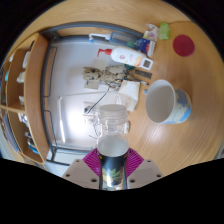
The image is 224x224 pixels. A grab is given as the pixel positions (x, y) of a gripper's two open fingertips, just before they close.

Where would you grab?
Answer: [[144, 73], [151, 55]]

